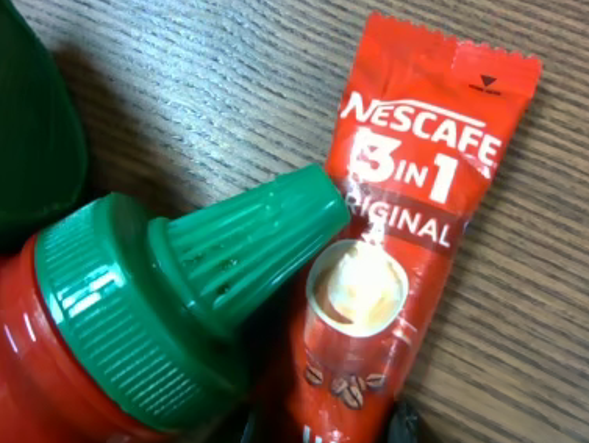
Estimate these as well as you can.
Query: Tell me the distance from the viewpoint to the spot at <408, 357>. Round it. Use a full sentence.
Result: From the lens, the spot at <408, 357> is about 0.09 m away.
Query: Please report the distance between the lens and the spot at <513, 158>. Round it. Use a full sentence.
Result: The spot at <513, 158> appears at a camera distance of 0.10 m.
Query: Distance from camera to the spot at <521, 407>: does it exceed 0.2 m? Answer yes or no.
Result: no
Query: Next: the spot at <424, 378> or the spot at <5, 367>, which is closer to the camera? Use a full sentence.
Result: In the comparison between the spot at <424, 378> and the spot at <5, 367>, the closer to the camera is the spot at <5, 367>.
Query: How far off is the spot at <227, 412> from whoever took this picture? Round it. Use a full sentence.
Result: Relative to the camera, the spot at <227, 412> sits at a depth of 0.08 m.
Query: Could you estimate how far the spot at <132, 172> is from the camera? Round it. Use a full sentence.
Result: The spot at <132, 172> has a depth from the camera of 0.11 m.
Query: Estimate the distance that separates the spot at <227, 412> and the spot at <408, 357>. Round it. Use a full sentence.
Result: Measured point to point, the spot at <227, 412> and the spot at <408, 357> are 0.03 m apart.
